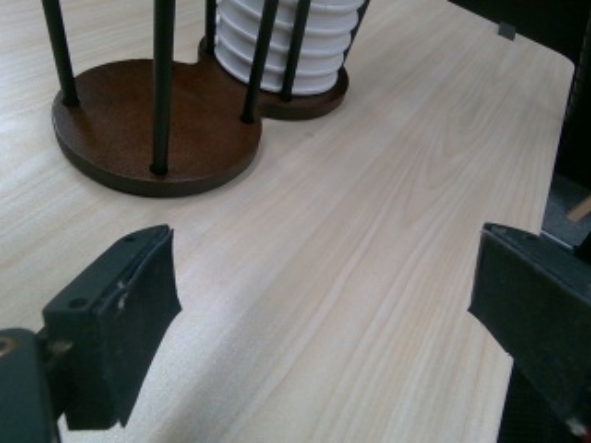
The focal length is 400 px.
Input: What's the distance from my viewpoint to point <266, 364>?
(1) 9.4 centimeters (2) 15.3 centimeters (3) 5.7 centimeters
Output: 2
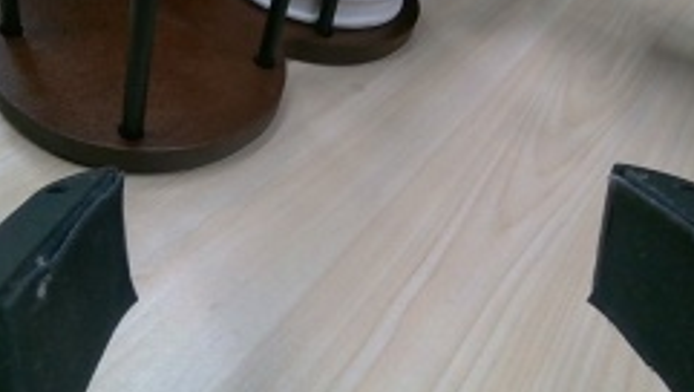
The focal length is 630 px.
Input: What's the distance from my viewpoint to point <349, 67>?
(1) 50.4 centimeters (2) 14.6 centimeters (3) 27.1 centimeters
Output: 3
